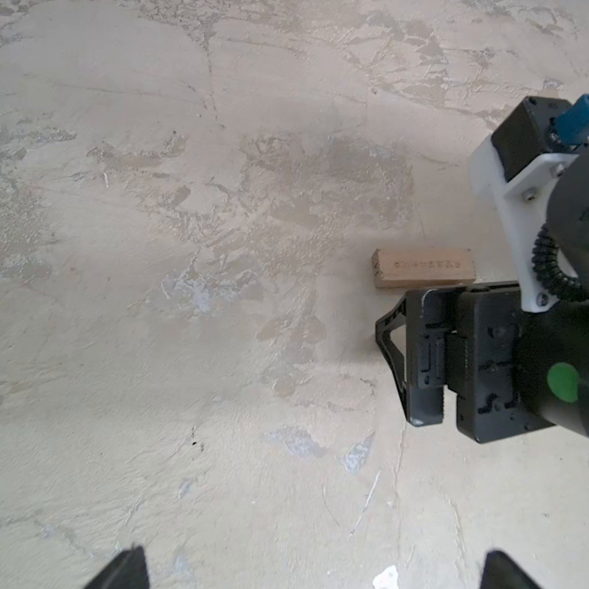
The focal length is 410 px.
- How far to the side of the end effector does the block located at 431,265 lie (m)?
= right 0.09
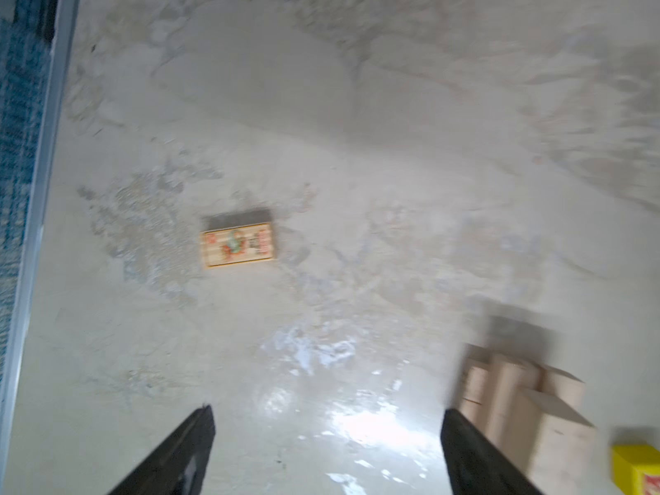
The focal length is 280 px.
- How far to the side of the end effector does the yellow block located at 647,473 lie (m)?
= right 0.22
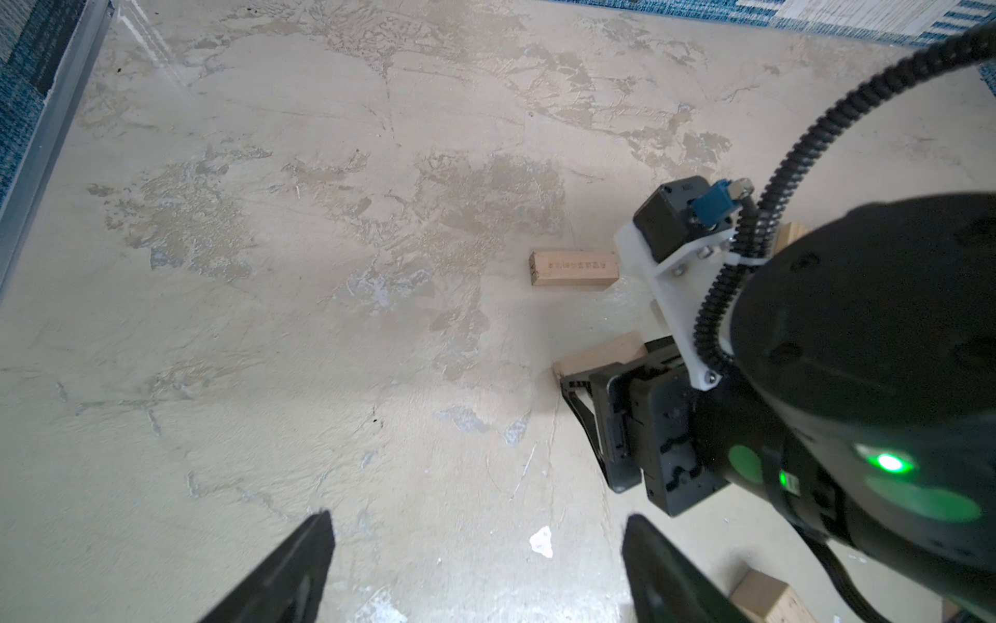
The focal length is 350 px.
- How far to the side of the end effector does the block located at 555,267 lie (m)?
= right 0.07
